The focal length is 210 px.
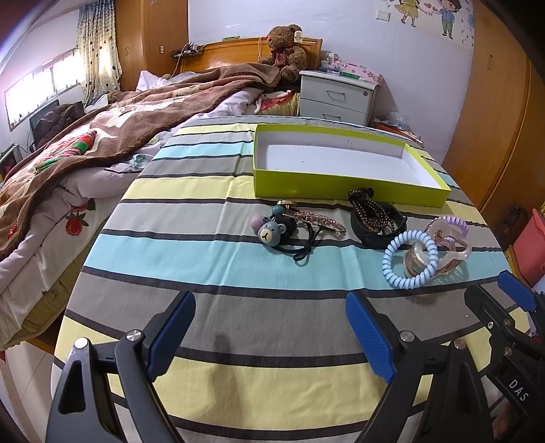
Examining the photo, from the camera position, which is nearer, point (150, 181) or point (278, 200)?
point (278, 200)

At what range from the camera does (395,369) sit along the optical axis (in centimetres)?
5.4

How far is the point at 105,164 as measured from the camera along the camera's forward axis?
38.0 cm

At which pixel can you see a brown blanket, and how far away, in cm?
(102,136), 52.7 cm

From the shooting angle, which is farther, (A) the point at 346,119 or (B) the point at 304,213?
(A) the point at 346,119

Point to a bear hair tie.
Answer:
(271,232)

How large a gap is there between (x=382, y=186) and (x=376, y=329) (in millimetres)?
178

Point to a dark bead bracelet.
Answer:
(371, 211)

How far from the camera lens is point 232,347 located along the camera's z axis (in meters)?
0.121

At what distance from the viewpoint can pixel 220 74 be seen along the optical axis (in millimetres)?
1005

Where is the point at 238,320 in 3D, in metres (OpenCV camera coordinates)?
(-0.021, 0.059, 0.135)

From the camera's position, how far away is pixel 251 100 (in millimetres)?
811

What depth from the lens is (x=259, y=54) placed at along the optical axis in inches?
46.25

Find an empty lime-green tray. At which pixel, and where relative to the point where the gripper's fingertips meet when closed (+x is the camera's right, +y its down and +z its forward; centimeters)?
[341, 191], offset (7.7, -8.1, 8.1)

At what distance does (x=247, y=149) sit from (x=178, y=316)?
0.270 m

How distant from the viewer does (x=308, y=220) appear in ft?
0.646

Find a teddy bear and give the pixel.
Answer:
[286,51]

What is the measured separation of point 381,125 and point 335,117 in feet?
1.184

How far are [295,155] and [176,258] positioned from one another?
0.214 metres

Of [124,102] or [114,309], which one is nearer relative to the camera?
[114,309]

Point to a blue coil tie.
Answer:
(409,261)

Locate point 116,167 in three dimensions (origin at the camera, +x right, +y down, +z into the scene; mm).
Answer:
(-375, -166, 395)

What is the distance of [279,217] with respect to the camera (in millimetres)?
185
